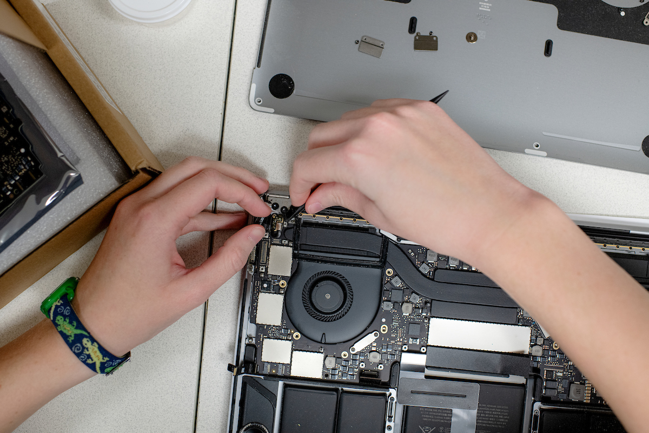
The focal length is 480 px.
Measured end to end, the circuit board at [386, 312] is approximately 268 mm.
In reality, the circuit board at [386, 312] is 109 mm wide.
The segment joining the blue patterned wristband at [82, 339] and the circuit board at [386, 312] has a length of 198 mm.
